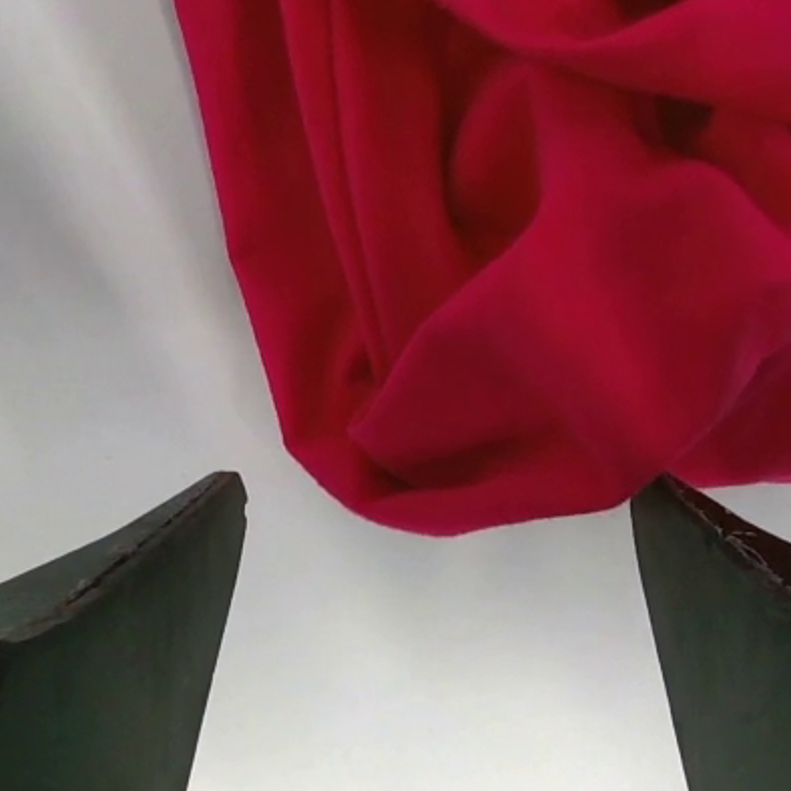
To reach the cloth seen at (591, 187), the hand has to go right.
The camera depth at the cloth is 0.120 m.
